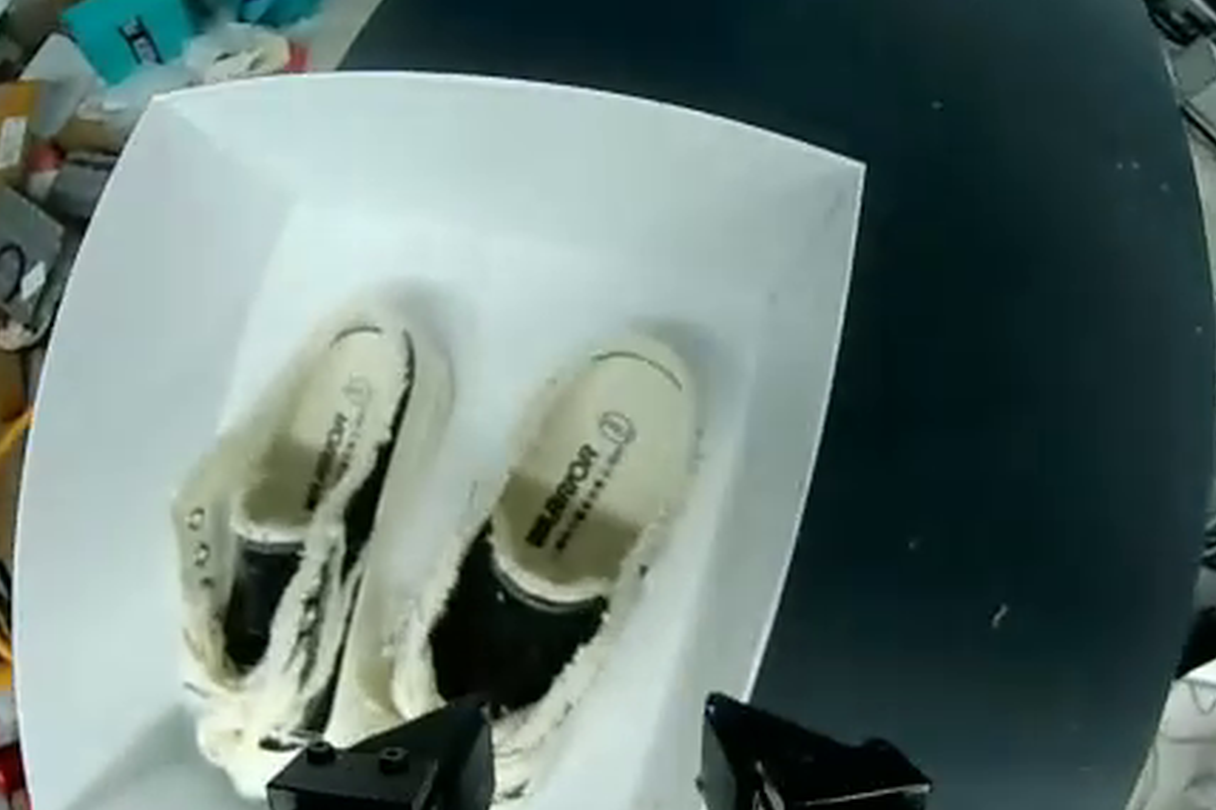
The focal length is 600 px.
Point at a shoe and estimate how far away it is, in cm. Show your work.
Location: (527, 603)
Endpoints: (475, 510), (632, 602)
Size in pixels = √((632 − 475)² + (602 − 510)²) = 182 px
Physical size ≈ 6.9 cm
Distance = focal length × physical size ÷ size in pixels = 600 × 6.9 ÷ 182 = 22.7 cm
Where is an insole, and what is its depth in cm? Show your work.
Location: (595, 476)
Endpoints: (539, 430), (660, 510)
Size in pixels = √((660 − 539)² + (510 − 430)²) = 145 px
Physical size ≈ 6.4 cm
Distance = focal length × physical size ÷ size in pixels = 600 × 6.4 ÷ 145 = 26.5 cm
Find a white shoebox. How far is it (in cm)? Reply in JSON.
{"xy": [538, 220], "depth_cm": 26.7}
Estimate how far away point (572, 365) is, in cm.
26.7
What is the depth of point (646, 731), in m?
0.288
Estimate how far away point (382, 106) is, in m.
0.183
